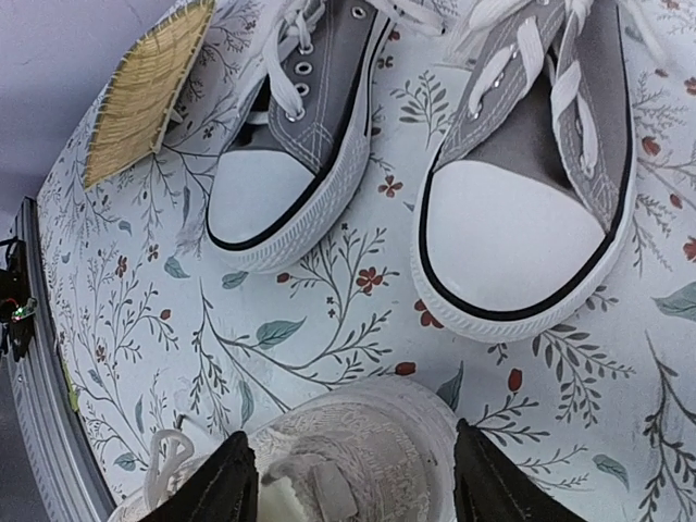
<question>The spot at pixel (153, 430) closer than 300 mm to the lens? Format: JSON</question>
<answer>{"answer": true}</answer>
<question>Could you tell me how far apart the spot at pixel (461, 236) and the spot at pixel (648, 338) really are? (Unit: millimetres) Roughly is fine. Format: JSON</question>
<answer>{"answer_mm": 98}</answer>
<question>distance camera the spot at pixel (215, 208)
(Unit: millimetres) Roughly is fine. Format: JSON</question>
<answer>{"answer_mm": 181}</answer>
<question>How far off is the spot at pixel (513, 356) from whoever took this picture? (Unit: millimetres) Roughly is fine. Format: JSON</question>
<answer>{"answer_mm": 143}</answer>
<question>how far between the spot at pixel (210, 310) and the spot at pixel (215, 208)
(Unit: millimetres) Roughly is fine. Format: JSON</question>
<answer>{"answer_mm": 70}</answer>
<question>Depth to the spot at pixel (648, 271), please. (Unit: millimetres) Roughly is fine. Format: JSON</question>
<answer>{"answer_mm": 126}</answer>
